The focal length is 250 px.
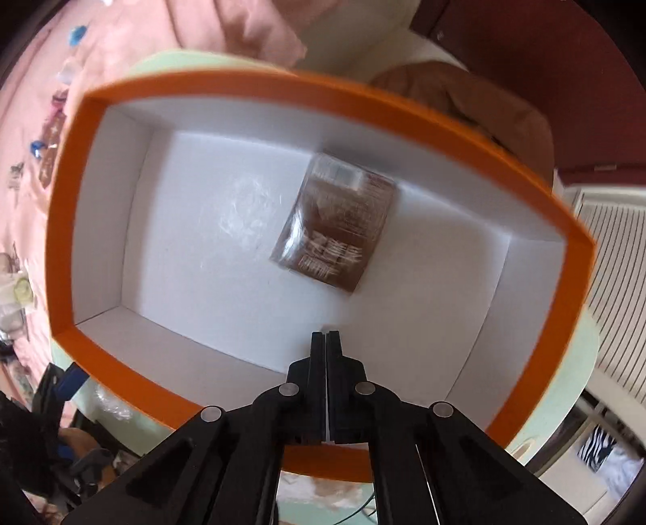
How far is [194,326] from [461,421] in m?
0.138

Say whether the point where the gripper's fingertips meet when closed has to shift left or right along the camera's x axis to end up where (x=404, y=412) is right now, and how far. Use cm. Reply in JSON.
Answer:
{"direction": "right", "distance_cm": 2.3}

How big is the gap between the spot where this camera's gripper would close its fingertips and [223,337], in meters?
0.057

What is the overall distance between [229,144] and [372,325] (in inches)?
4.76

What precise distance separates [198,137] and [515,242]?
191 mm

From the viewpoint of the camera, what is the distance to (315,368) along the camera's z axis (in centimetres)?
8.9

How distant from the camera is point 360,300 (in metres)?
0.123

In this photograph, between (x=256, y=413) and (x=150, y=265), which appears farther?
(x=150, y=265)

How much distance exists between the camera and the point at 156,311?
0.130 metres

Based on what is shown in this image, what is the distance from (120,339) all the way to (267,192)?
0.414 feet

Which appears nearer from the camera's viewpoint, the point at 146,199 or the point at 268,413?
the point at 268,413

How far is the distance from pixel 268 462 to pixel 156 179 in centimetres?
14.7

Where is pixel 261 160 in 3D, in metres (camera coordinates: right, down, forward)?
(-0.030, -0.056, 0.112)

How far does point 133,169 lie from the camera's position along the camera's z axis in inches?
4.21

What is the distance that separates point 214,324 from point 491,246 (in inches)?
6.43

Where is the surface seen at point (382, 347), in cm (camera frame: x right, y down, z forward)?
(3.2, 4.0, 12.8)

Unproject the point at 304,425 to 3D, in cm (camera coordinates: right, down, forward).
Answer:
(-0.5, 4.5, 6.4)

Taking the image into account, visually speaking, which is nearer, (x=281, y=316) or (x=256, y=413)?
(x=256, y=413)

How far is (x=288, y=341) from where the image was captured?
128 mm

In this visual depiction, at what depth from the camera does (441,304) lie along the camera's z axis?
0.123 meters

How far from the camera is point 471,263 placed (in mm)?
119

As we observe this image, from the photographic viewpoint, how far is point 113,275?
0.388ft

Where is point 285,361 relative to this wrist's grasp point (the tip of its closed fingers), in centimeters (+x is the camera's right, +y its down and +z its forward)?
(-2.2, 1.2, 0.2)

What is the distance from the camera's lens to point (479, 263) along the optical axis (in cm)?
11.9

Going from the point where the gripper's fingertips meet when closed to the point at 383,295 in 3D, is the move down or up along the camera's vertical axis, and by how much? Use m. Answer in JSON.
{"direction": "up", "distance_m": 0.026}
